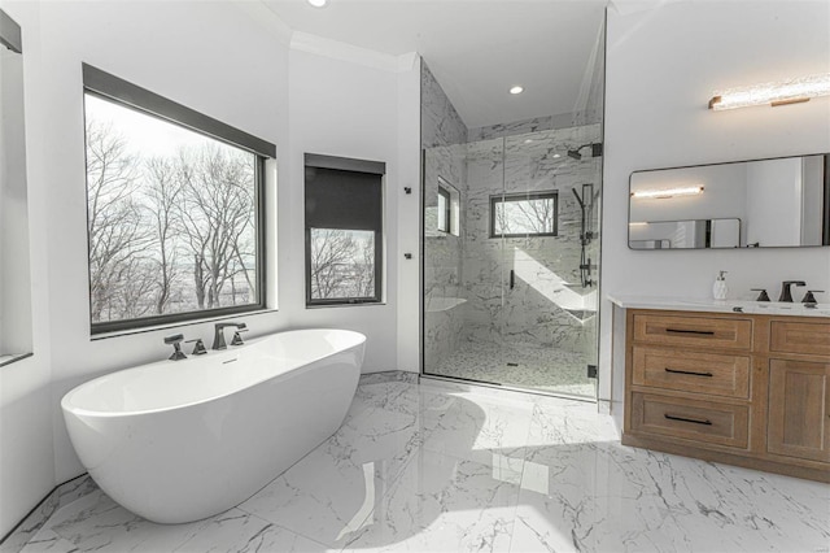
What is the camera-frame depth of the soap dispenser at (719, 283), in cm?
208.8
